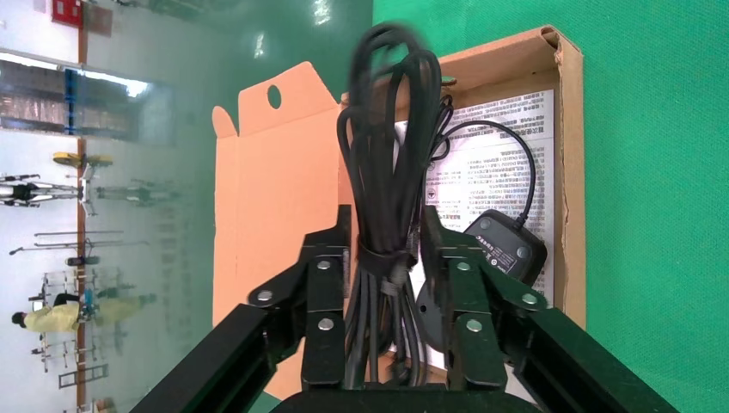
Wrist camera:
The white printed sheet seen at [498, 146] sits 9.8 in from the camera.
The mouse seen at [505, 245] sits 9.1 in from the camera.
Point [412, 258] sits 6.0 in from the camera.
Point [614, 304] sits 8.1 in from the camera.
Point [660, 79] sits 7.4 in from the camera.
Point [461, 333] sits 3.6 in from the camera.
